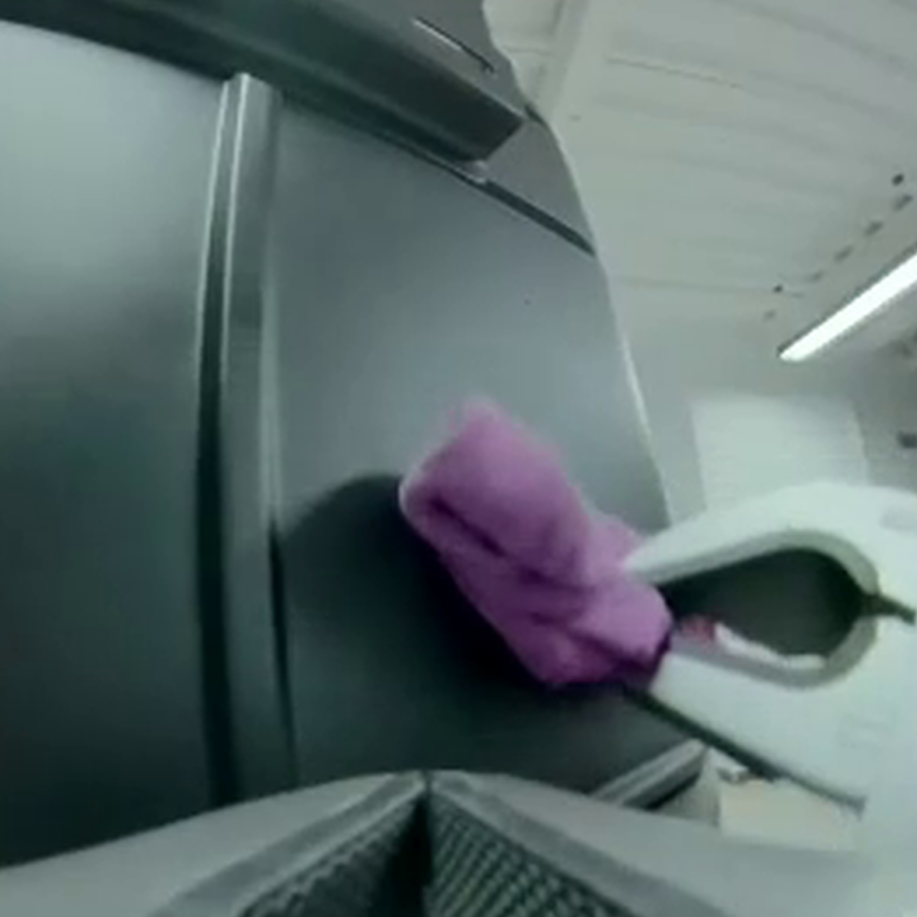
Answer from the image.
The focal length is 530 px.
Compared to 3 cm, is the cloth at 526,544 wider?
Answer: yep
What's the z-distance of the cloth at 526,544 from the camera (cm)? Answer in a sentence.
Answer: Measured from the camera, the cloth at 526,544 is 14.7 cm away.
